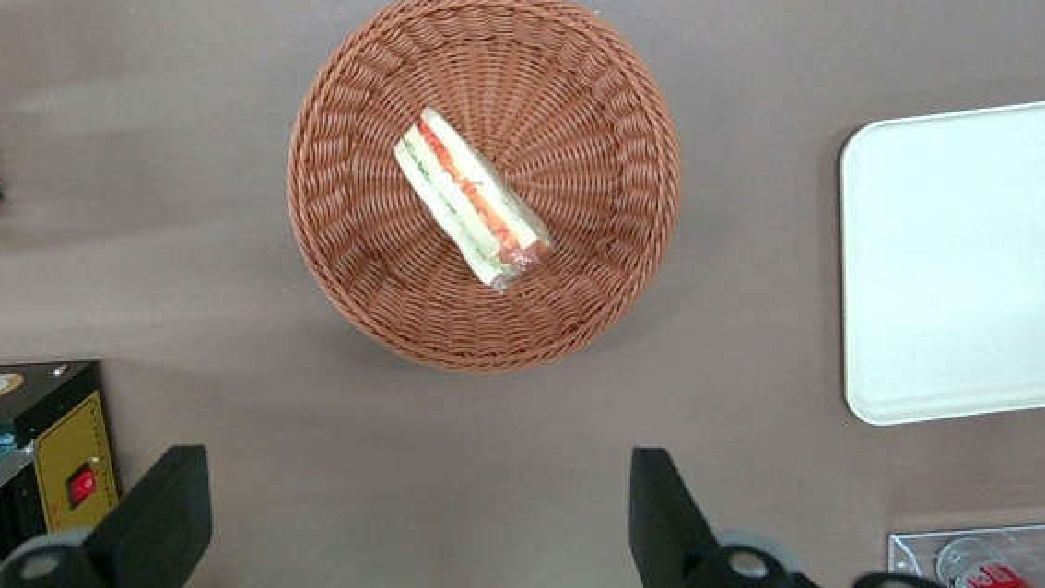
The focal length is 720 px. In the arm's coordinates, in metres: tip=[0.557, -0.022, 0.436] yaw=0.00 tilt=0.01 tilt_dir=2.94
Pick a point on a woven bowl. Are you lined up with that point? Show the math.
Woven bowl: at (345, 220)
Going straight down, the gripper lands at: (464, 227)
Error right in the picture ≈ -0.098 m
Error up in the picture ≈ -0.007 m
Picture right, in the arm's axes = (cos(yaw), sin(yaw)) = (cos(0.00), sin(0.00)) = (1.000, 0.000)
Picture up, in the arm's axes = (-sin(yaw), cos(yaw)) = (0.000, 1.000)
Move = error right × picture right + error up × picture up = -0.098 × (1.000, 0.000) + (-0.007) × (0.000, 1.000) = (-0.098, -0.007) m
Goal = tip + move = (0.557, -0.022) + (-0.098, -0.007) = (0.459, -0.029) m
Distance to move = √((-0.098)² + (-0.007)²) = 0.098 m
Lined up (within 0.02 m)? 0.098 ≥ 0.02, so no
